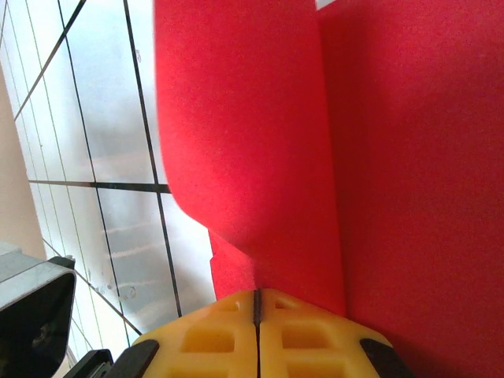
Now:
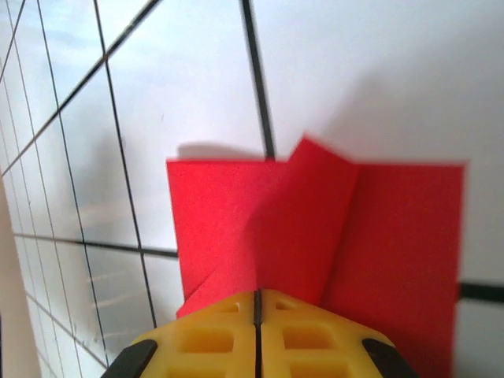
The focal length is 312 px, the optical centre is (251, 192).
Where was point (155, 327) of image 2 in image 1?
[173, 278]
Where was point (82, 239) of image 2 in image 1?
[94, 182]
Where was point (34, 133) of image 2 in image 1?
[41, 66]
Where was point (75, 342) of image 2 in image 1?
[90, 288]
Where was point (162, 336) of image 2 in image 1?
on the gripper
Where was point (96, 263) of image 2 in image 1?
[109, 208]
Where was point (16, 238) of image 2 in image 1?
[30, 184]
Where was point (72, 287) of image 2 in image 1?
[86, 234]
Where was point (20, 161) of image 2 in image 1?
[29, 101]
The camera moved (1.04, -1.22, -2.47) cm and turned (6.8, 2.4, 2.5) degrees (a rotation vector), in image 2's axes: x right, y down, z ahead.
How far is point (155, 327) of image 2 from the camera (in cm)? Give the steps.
Same point in image 1: (173, 278)
Lens distortion: small
With the camera's turn undone = (173, 278) rotated by (-6.8, -2.4, -2.5) degrees = (160, 325)
Parallax in x = 160 - 155 = 5 px, too small to triangulate
Estimated depth ≈ 16.3 cm
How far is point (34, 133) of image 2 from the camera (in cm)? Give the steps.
Same point in image 1: (41, 66)
Lens distortion: small
With the camera's turn undone = (41, 66) rotated by (-6.8, -2.4, -2.5) degrees = (26, 114)
Parallax in y = 114 - 133 = -19 px
Pixels from centre = 114 - 192 = -78 px
Depth = (focal length × move down - pixels from centre × move ahead) / parallax = (312 × (-1.22) - (-78) × (-2.47)) / (-19) = (-380.64 - 192.66) / (-19) = -573.3 / (-19) = 30.2 cm
